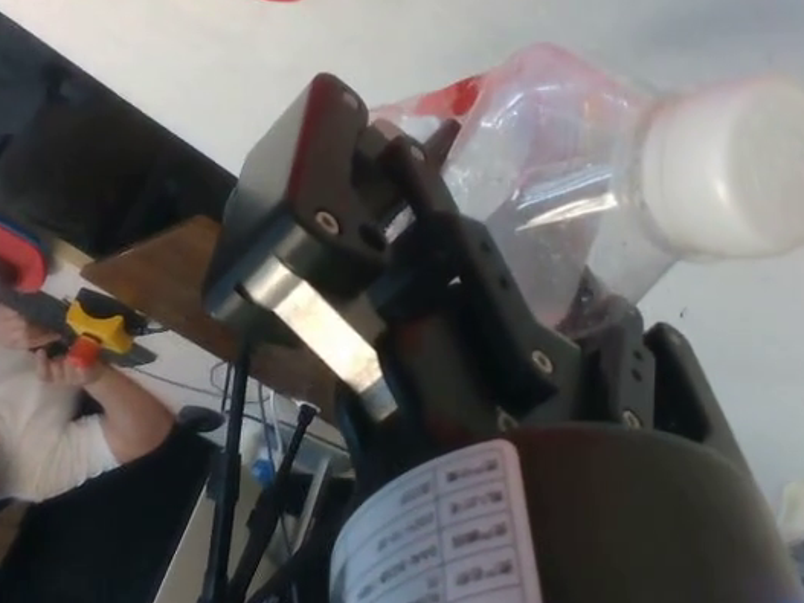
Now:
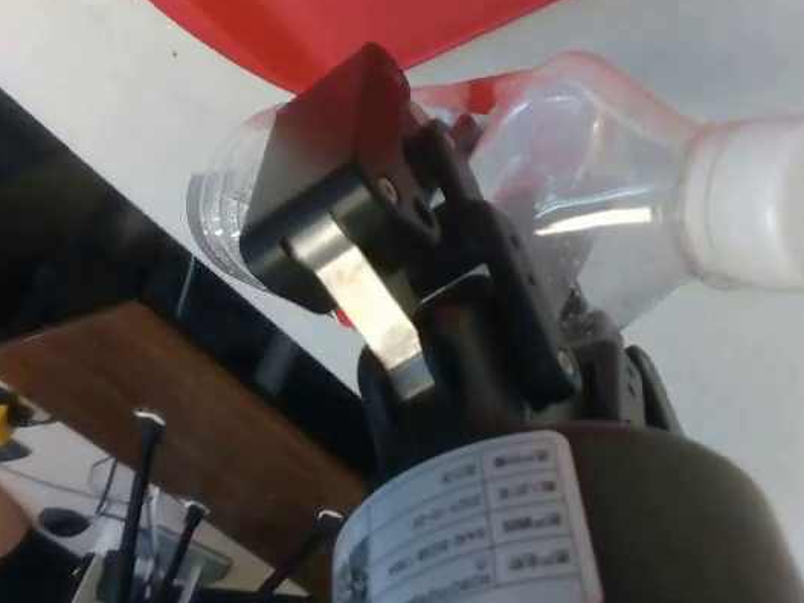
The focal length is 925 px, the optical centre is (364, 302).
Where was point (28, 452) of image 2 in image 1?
[154, 357]
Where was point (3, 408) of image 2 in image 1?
[119, 318]
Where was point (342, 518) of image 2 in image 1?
hidden
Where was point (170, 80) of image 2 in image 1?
out of view
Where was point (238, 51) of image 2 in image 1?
out of view
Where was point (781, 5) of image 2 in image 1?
out of view
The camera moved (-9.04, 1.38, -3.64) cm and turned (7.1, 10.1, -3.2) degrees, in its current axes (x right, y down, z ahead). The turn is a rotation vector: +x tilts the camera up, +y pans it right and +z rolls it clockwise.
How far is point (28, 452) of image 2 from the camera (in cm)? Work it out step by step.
Same point in image 1: (154, 357)
Lens distortion: small
Corrected for the turn = (154, 357) rotated by (-7.1, -10.1, 3.2) degrees = (-38, 463)
Disparity in x = -38 - 28 = -66 px
Pixels from centre = -38 - 364 = -402 px
Depth = (focal length * move right - pixels from centre * move ahead) / disparity = (925 * (-9.04) - (-402) * (-3.64)) / (-66) = (-8362 - 1463.28) / (-66) = -9825.28 / (-66) = 148.9 cm
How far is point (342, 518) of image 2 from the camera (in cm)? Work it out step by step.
Same point in image 1: hidden, so can't triangulate
Depth by eye ~ 116.4 cm
